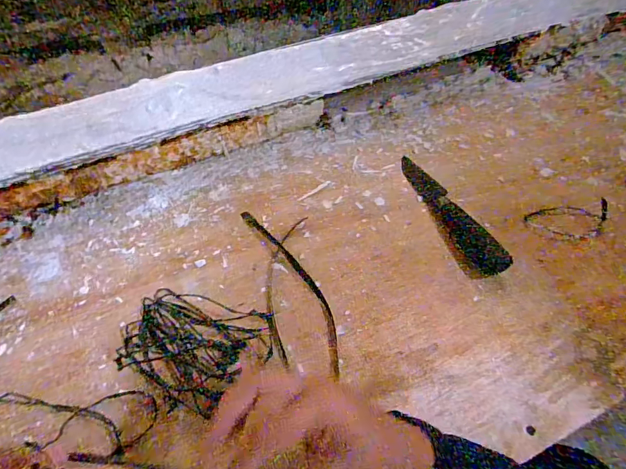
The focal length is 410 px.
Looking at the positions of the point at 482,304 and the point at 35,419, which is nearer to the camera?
the point at 35,419

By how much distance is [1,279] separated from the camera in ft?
1.437

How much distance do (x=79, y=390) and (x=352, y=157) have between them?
406 mm

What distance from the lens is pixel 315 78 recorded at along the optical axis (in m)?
0.592

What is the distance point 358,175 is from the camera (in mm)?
539

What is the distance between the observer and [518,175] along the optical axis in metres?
0.540

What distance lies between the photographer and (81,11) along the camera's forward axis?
121.2cm

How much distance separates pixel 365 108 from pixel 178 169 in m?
0.285

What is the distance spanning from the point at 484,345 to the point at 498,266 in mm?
90

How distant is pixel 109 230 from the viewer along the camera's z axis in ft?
1.579

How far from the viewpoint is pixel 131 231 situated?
48.0 cm

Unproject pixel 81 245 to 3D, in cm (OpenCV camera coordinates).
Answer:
(-26.5, 1.3, 46.9)

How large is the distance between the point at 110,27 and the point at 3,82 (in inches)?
14.42

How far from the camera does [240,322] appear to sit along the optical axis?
404mm

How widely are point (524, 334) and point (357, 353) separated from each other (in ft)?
0.550

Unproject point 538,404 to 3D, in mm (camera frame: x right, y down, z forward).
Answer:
(201, 152, 369)

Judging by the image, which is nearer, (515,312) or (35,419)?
(35,419)

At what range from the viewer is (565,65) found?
0.707 metres

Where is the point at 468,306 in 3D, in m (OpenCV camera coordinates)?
(0.161, 0.074, 0.428)

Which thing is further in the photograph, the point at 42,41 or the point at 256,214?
the point at 42,41

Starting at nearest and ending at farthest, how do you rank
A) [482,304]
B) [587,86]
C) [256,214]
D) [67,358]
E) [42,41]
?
[67,358] → [482,304] → [256,214] → [587,86] → [42,41]

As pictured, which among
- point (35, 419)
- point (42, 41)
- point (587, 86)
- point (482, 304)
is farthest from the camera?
point (42, 41)

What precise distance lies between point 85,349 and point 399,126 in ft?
1.591
